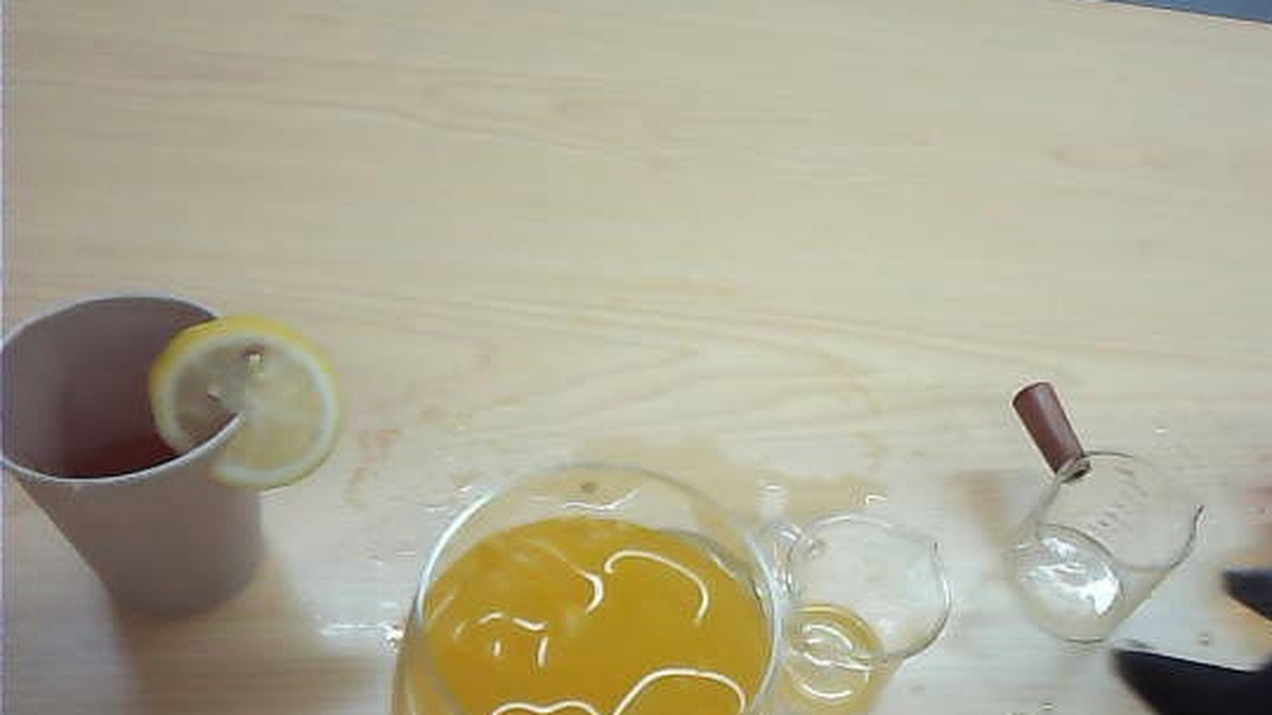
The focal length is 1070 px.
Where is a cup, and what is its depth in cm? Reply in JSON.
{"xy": [171, 539], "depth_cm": 33.5}
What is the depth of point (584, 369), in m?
0.485
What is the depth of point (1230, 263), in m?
0.644
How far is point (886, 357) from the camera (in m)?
0.532
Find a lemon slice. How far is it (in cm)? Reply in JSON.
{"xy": [232, 364], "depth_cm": 31.9}
